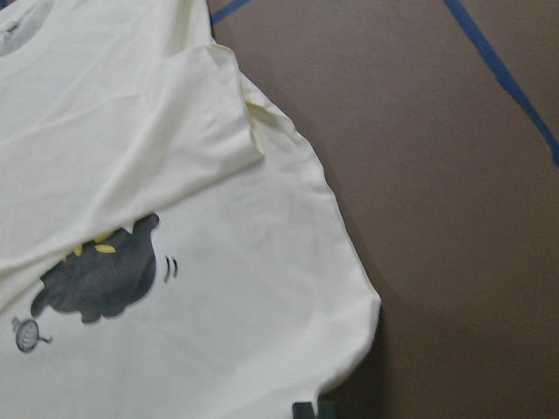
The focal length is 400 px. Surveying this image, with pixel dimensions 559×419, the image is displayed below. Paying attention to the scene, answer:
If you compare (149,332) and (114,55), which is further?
(114,55)

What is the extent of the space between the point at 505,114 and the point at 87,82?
0.382 metres

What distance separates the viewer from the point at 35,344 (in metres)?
0.381

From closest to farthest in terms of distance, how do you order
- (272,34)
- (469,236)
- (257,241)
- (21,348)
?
(469,236), (257,241), (272,34), (21,348)

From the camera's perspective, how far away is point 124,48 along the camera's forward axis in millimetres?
401

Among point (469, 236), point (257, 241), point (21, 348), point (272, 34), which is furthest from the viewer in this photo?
point (21, 348)

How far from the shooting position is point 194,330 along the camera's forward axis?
0.336 meters

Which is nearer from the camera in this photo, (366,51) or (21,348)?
(366,51)

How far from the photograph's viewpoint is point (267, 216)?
0.333 metres

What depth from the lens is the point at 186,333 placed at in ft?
1.106

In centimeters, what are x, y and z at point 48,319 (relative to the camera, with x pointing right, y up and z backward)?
(-21.9, -10.5, -38.0)

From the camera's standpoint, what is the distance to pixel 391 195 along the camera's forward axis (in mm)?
310

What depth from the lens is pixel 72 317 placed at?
1.222 feet

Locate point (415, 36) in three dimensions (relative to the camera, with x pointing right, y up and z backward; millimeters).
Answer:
(108, 138, -322)

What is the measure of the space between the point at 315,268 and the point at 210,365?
116mm

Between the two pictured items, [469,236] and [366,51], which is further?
[366,51]

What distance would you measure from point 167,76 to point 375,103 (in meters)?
0.193

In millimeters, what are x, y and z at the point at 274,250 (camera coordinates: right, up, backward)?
(-5, -35, -326)

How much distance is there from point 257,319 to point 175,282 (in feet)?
0.266

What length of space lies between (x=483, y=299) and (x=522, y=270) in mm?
33

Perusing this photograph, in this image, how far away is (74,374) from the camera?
0.364 metres

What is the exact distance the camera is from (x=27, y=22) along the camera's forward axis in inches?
17.81

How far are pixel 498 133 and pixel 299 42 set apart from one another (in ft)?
0.584
